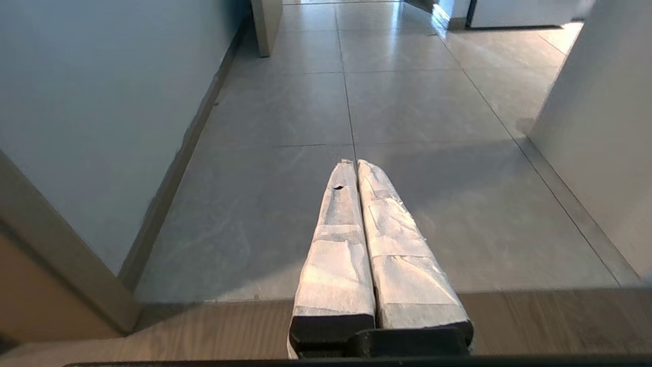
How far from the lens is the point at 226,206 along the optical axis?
41.94 inches

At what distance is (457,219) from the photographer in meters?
0.996

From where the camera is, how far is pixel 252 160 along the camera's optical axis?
1.227 m

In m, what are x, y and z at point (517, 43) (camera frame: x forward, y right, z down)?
(1.959, 1.152, -0.883)

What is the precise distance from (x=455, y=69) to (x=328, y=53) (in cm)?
70.7

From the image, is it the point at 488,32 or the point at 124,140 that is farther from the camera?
the point at 488,32

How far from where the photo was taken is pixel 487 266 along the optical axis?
875 millimetres

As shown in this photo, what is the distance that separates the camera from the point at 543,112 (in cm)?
118.2

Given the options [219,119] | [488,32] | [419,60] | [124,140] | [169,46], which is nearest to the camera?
[124,140]

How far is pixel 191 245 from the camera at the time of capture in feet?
3.138

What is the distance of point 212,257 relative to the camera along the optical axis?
928 millimetres

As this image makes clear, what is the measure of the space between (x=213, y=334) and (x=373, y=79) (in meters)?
1.360

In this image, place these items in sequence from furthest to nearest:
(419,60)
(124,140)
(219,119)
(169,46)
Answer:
(419,60) > (219,119) > (169,46) > (124,140)

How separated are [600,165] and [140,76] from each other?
134.8cm

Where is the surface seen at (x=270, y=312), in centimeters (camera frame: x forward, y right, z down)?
(80.8, -13.3, 29.6)

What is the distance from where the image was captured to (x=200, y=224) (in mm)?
1016

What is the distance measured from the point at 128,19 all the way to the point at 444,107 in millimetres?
1203

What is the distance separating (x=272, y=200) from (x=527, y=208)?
2.635 feet

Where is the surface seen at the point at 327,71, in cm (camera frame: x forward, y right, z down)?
(174.9, 1.6, -63.1)

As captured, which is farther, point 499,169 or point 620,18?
point 499,169

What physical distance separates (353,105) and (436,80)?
486 mm

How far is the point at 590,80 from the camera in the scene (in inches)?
38.15
